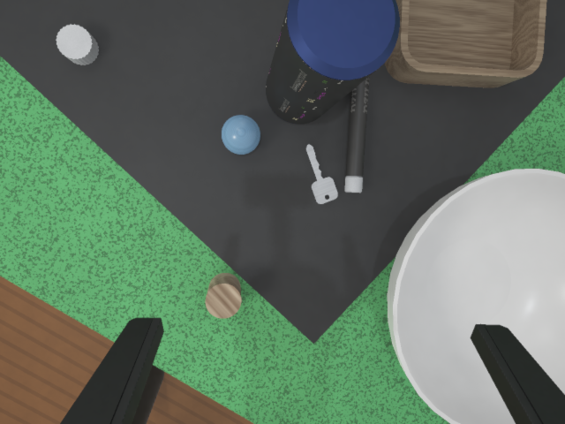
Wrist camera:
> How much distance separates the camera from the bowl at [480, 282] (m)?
0.327 metres
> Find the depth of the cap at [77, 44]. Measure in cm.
26.7 centimetres
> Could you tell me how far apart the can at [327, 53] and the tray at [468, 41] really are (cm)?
20.8 centimetres
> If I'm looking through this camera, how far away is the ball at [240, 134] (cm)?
27.0 centimetres
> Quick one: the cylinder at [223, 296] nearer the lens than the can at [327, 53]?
nope
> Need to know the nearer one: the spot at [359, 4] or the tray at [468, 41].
the spot at [359, 4]
